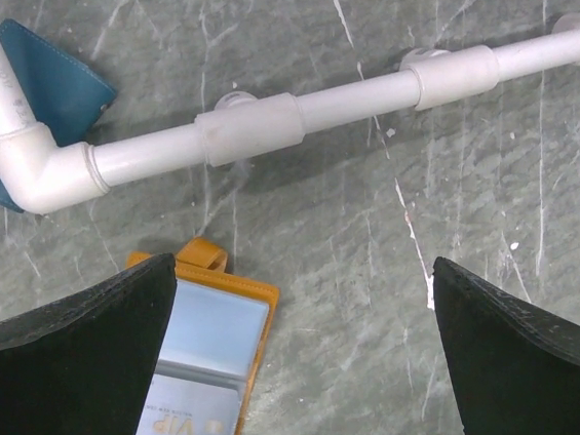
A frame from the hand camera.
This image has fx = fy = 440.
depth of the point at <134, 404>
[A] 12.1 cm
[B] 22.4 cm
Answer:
A
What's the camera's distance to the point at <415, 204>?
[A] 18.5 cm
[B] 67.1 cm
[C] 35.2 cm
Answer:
C
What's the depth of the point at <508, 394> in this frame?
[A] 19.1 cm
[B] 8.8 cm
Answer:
B
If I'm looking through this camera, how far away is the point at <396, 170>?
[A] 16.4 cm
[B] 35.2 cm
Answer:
B
